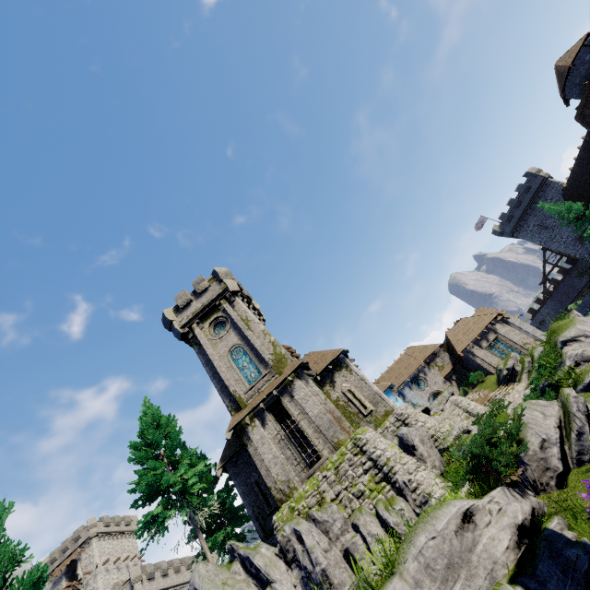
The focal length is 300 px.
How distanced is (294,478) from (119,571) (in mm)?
60720

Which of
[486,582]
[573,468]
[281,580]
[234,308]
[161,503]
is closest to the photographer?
[486,582]

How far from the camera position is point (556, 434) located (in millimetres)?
8008

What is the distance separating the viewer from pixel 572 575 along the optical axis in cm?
520

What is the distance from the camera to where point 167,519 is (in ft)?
53.5

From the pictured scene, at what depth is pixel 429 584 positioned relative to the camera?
5.48 metres

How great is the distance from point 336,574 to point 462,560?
8.70 metres

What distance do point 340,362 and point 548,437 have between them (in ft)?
51.7

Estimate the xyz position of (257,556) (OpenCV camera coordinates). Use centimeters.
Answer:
(-181, 1265, 1428)

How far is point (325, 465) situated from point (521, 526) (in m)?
11.8

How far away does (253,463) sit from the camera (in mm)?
21484

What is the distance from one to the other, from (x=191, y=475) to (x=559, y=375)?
20.8 metres

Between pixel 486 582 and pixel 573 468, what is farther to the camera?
pixel 573 468

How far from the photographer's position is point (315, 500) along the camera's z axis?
15.7 meters

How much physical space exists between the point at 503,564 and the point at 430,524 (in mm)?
1456

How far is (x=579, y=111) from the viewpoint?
26.0m

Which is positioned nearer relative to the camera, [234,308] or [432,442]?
[432,442]

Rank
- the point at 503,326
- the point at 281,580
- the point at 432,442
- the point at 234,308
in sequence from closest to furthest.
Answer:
the point at 281,580, the point at 432,442, the point at 234,308, the point at 503,326

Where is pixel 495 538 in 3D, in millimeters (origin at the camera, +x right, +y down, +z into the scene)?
(4163, 5063, 6125)

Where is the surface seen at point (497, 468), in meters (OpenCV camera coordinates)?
(5.02, 4.31, 7.32)

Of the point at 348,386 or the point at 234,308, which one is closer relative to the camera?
the point at 348,386

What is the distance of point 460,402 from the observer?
79.9ft

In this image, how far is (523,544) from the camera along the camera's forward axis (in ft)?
20.6
